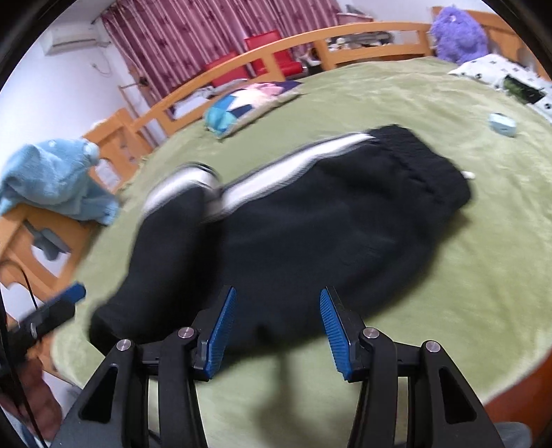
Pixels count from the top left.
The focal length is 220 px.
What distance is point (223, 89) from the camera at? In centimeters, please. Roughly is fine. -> 157 cm
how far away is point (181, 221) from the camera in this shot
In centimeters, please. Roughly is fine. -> 21 cm
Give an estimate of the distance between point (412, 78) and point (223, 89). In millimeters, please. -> 1538 mm
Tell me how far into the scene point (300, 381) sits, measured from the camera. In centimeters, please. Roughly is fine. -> 13 cm
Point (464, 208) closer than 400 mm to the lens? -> Yes
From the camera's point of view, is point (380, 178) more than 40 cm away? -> No
